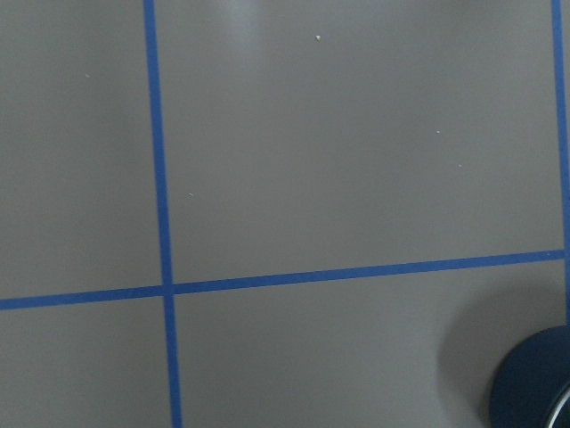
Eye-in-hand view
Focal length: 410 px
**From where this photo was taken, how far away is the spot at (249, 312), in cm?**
39.9 centimetres

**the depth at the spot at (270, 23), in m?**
0.388 metres

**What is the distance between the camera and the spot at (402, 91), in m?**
0.401 metres

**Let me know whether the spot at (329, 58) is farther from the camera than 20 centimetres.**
Yes

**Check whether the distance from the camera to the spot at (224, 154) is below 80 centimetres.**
Yes

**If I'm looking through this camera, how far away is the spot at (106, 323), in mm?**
389 millimetres

